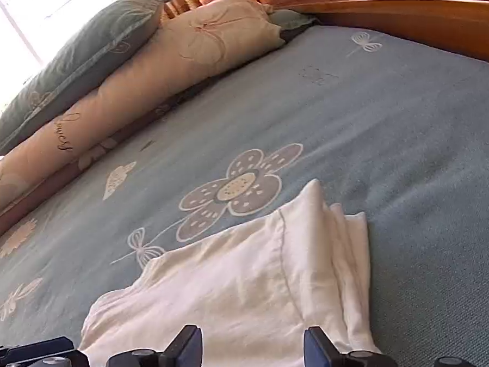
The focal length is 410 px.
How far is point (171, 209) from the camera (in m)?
0.488
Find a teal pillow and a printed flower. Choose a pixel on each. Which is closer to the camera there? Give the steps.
Teal pillow: pixel (112, 36), depth: about 87.8 cm
Printed flower: pixel (251, 186), depth: about 41.5 cm
Compare the depths: 41.5 < 87.8
Closer to the camera: printed flower
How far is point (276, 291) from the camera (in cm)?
22.7
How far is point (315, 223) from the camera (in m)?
0.247
